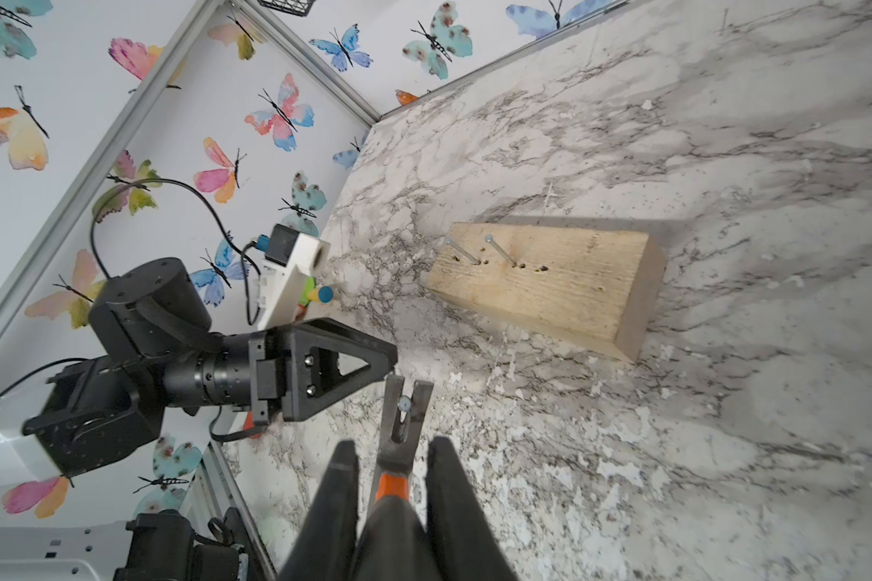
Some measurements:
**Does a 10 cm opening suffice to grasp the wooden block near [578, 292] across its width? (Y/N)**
Y

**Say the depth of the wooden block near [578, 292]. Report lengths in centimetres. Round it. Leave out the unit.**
28

